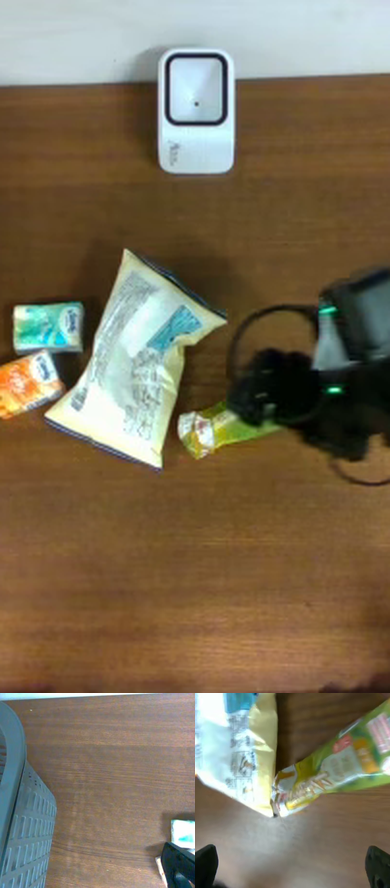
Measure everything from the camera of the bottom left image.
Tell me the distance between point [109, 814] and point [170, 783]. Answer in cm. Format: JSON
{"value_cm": 15.4}
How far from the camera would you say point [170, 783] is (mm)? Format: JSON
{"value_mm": 419}
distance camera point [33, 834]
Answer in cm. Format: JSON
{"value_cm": 25.9}
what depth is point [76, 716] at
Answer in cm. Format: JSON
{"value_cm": 48.3}
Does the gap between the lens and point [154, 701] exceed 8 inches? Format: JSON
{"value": true}
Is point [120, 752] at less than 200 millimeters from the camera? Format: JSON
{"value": false}
